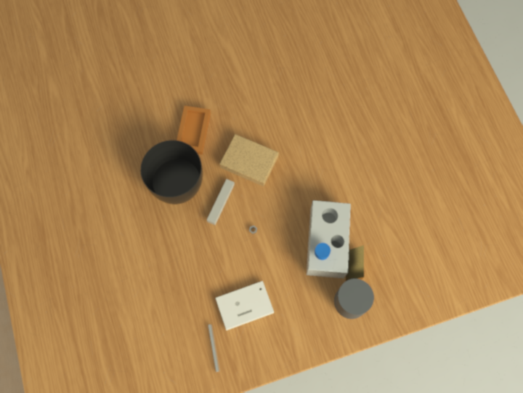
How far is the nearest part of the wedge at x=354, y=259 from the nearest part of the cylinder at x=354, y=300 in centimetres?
0.6 centimeters
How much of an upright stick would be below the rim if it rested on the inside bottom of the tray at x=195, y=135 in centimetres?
0.8 centimeters
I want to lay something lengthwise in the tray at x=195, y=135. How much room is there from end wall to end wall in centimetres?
7.1 centimeters
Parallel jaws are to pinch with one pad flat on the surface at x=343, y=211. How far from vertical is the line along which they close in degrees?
0°
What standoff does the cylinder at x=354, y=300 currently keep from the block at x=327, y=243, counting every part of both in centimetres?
1.3 centimeters
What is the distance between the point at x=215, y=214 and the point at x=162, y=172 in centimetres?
13.0 centimeters
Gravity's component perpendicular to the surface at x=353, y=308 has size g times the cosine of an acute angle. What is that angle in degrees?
1°
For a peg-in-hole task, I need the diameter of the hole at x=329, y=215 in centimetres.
2.8 centimeters
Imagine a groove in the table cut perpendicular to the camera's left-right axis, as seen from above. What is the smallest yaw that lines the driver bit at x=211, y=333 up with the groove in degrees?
11°
